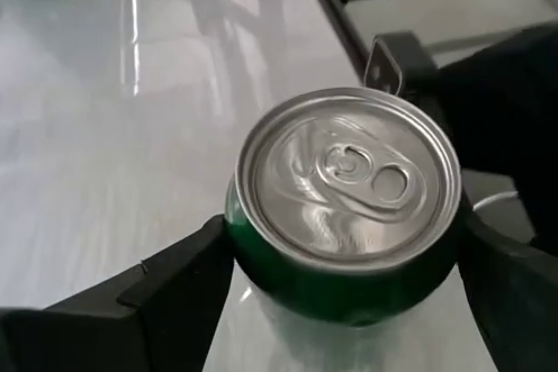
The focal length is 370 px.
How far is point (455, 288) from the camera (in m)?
0.197
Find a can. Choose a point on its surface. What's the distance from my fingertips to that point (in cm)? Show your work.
Where the fingertips would meet: at (348, 236), depth ≈ 11.0 cm
Can: at (344, 192), depth ≈ 9.0 cm
Ahead = object depth − fingertip depth = 9.0 − 11.0 = -2.0 cm
Right of the fingertips ≈ -0.3 cm
Down from the fingertips ≈ -1.4 cm
Straight-line distance = √(ahead² + right² + down²) = √((-2.0)² + (-0.3)² + (-1.4)²) = 2.5 cm
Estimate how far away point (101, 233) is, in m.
0.212
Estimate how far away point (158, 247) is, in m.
0.208
